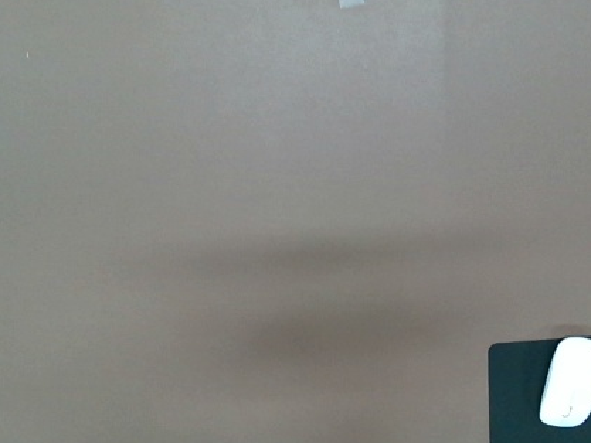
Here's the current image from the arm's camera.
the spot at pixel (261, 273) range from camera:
60 cm
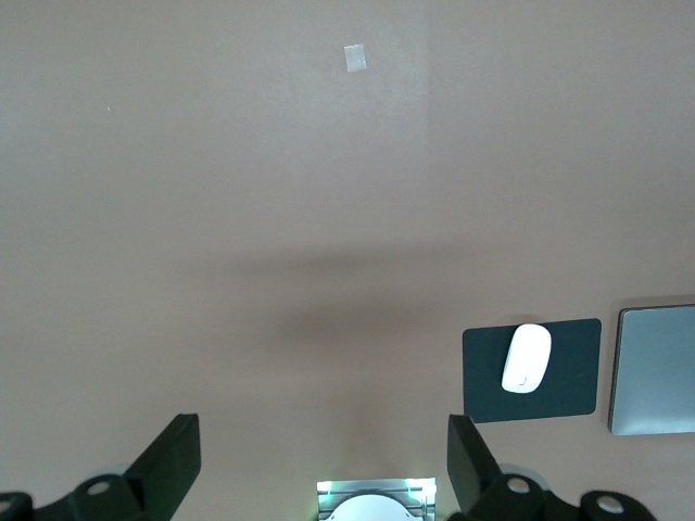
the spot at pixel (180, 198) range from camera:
57 cm
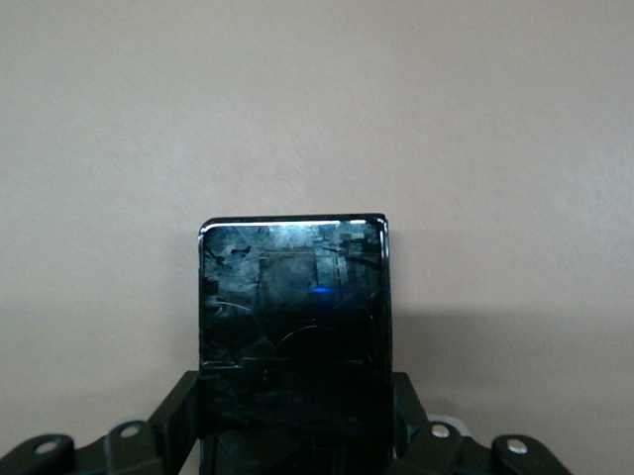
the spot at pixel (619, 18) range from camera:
18 cm
